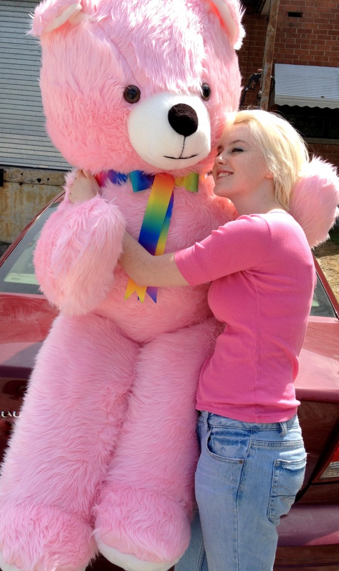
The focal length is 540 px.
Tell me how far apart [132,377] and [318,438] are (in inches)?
34.1

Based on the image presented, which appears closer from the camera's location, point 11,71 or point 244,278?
point 244,278

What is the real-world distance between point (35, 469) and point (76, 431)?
16cm

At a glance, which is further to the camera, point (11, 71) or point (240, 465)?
point (11, 71)

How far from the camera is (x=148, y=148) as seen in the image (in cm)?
167

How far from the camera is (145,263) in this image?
5.58ft

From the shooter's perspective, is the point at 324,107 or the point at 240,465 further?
the point at 324,107

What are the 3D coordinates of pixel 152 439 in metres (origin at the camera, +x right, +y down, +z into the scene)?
(-0.06, 0.49, 1.72)

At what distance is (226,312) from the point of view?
173cm

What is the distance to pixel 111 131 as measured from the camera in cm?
172

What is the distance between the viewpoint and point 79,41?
1.67 m

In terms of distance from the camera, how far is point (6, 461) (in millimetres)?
1737

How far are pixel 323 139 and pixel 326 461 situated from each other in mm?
9979

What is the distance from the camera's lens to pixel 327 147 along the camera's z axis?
11171 millimetres

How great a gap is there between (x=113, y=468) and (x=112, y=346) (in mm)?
397

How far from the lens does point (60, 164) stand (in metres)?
9.00

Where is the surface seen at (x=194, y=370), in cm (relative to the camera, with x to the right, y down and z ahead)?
(9, 29, 184)

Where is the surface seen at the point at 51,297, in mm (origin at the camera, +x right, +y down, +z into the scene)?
(-383, 39, 1748)

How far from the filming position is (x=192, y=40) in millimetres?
1735

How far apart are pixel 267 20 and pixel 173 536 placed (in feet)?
33.6

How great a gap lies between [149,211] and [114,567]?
4.59 ft
